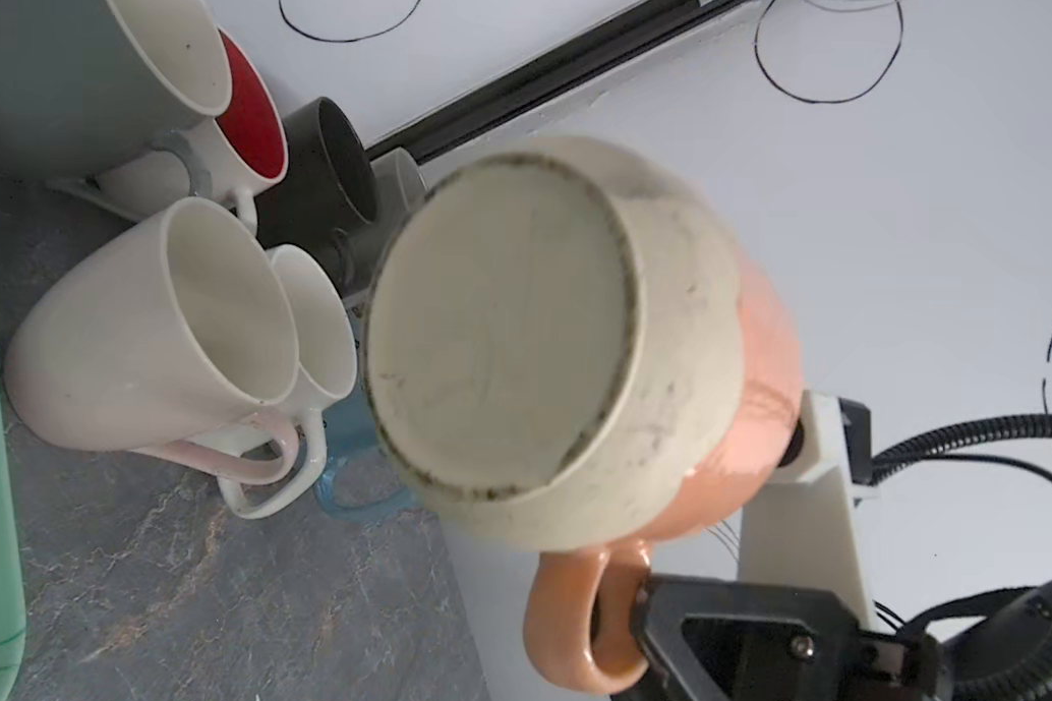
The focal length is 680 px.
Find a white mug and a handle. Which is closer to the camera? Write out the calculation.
White mug: at (152, 351), depth ≈ 25.2 cm
Handle: at (586, 656), depth ≈ 17.9 cm
Compare the depths: 17.9 < 25.2
Answer: handle
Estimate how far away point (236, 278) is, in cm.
30.9
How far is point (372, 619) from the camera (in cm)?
51.1
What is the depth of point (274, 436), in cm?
30.1
